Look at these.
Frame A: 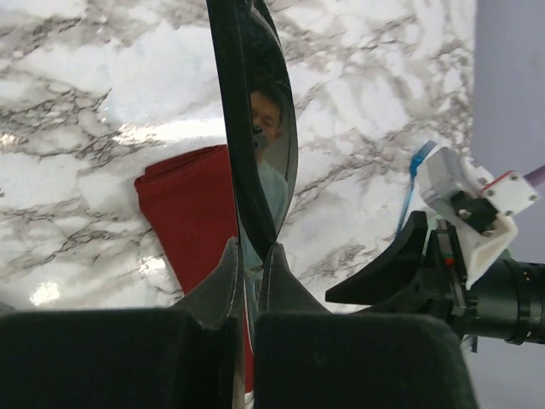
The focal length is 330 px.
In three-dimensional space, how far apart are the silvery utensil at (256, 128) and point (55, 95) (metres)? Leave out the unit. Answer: 0.222
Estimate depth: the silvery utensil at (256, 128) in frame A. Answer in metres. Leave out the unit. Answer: 0.103
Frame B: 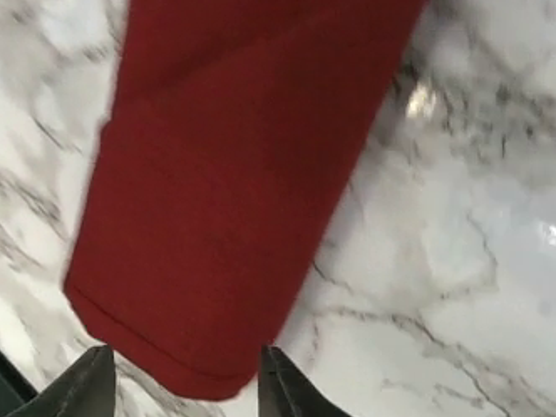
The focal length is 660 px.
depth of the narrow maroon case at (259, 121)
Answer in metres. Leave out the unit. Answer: 0.187
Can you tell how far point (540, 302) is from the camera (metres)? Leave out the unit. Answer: 0.196
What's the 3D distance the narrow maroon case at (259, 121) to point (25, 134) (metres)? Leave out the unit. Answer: 0.144
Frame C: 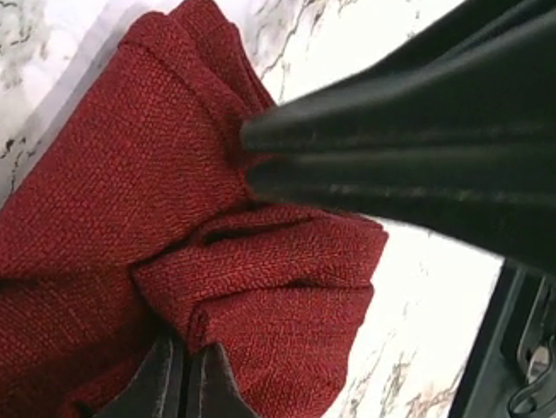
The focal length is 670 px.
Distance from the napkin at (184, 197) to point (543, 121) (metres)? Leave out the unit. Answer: 0.069
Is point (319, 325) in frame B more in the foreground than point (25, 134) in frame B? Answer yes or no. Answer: Yes
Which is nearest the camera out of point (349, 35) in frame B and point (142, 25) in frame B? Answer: point (349, 35) in frame B
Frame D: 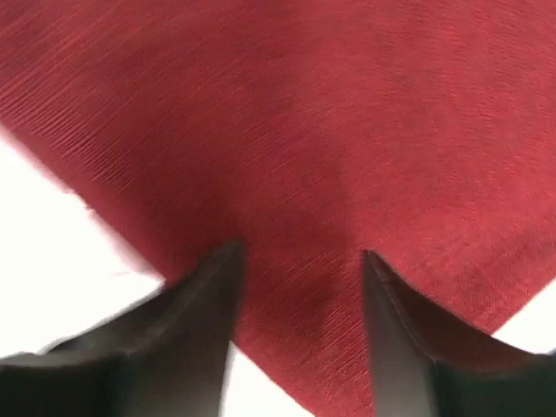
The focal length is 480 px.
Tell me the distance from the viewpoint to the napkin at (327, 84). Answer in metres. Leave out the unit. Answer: 0.129
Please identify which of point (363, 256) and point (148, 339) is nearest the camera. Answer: point (148, 339)
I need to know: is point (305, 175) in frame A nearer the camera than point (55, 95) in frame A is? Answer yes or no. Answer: No
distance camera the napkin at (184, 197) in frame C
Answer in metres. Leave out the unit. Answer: 0.134
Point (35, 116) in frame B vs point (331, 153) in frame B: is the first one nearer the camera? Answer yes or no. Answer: No
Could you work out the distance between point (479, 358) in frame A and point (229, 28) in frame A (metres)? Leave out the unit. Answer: 0.849
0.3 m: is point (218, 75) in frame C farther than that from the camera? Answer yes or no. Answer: No
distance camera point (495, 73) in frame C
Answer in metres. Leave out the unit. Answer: 0.094
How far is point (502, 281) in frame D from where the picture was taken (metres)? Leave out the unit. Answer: 0.177
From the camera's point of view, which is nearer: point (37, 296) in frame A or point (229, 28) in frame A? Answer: point (229, 28) in frame A
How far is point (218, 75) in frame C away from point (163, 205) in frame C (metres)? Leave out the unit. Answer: 0.032
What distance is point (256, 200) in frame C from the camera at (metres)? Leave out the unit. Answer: 0.150
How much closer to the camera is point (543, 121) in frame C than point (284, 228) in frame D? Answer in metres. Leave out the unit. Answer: 0.058
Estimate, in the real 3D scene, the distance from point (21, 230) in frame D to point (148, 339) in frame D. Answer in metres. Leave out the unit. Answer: 0.081
